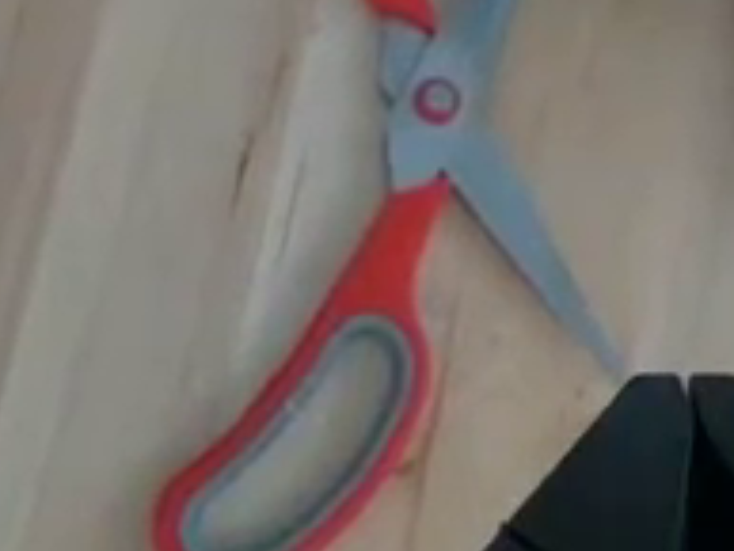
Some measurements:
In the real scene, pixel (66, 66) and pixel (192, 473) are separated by 9 cm, point to point.
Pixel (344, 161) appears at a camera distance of 29 cm.
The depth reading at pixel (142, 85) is 29 cm.
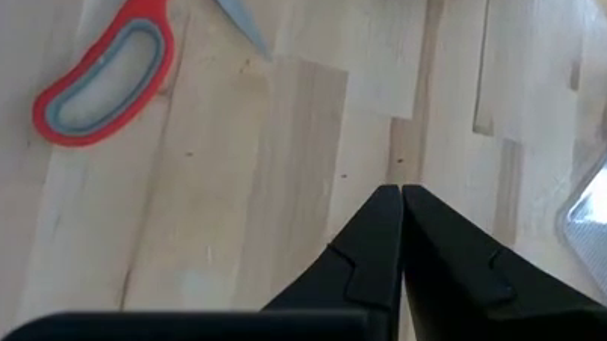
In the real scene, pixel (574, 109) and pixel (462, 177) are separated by 11 cm, point to point.
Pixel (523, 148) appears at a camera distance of 31 cm.
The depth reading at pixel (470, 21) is 29 cm.
